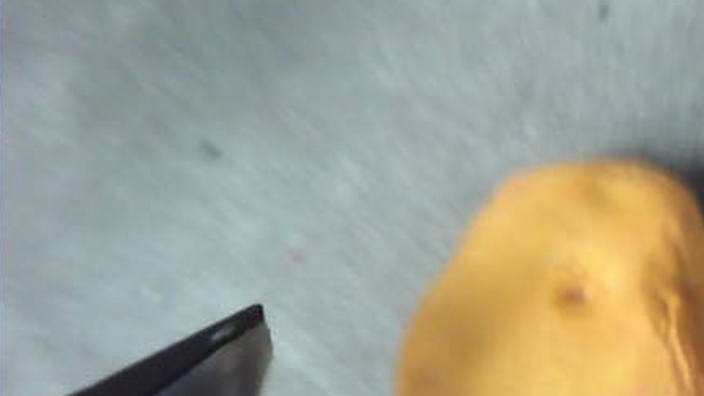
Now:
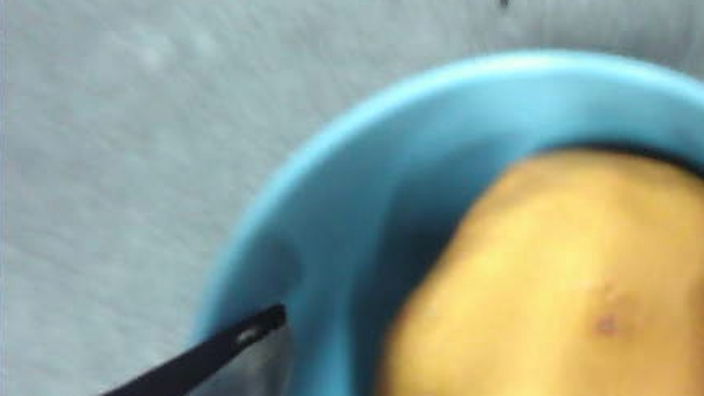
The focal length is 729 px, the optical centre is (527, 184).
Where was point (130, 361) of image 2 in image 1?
out of view
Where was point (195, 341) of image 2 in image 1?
on the gripper
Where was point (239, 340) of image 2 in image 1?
on the gripper
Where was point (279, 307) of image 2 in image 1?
on the gripper
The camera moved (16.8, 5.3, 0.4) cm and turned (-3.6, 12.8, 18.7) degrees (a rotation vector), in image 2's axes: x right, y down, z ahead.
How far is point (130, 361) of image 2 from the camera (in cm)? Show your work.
Match in image 1: out of view, so can't triangulate
Depth by eye ≈ 17.6 cm
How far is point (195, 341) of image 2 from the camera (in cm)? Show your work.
Match in image 1: it moves with the camera, so can't triangulate
Depth by eye ≈ 12.2 cm
